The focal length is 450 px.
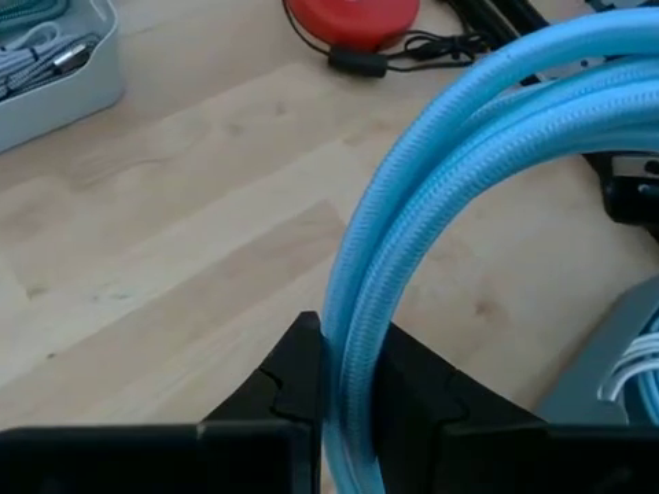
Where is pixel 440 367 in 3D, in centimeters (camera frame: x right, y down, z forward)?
(1.9, 2.1, 7.7)

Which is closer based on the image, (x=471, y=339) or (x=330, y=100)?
(x=471, y=339)

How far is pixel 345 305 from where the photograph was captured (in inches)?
3.43

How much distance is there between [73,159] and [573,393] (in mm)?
451

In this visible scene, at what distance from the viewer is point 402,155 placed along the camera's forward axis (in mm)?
83

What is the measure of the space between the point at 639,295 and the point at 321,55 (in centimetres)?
38.0

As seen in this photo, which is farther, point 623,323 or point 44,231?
point 623,323

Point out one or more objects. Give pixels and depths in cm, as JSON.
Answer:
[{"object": "coil together", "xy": [353, 309], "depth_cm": 8.8}]

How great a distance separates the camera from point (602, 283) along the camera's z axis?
0.457 m

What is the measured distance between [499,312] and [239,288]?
0.236 m

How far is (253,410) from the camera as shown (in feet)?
0.198

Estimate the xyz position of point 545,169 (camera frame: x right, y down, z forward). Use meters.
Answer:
(0.229, -0.083, 0.490)

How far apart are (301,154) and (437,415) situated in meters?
0.378

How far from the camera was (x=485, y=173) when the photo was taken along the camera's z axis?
8.1 centimetres

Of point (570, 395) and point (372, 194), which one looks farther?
point (570, 395)

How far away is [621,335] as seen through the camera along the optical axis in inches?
14.91

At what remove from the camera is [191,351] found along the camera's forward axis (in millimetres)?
336

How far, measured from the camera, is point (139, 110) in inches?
15.47
